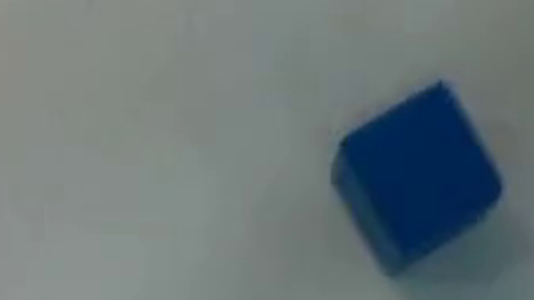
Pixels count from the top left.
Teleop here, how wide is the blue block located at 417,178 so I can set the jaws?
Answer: My estimate is 34 mm.
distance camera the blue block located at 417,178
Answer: It's 327 mm away.
